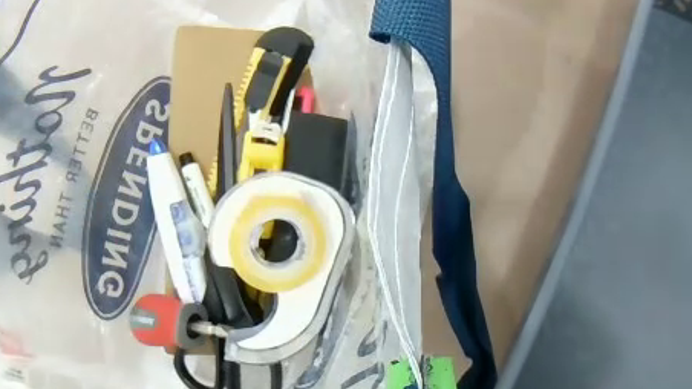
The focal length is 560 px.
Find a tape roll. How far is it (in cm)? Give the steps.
Location: (267, 276)
Edges: (278, 195), (278, 293)
Span in the image = 293 − 195 = 98 px
Real span ≈ 3.9 cm
Depth = focal length × real span / span in the image = 560 × 3.9 / 98 = 22.3 cm
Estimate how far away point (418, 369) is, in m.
0.13
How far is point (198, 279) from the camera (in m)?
0.24
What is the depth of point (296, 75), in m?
0.23
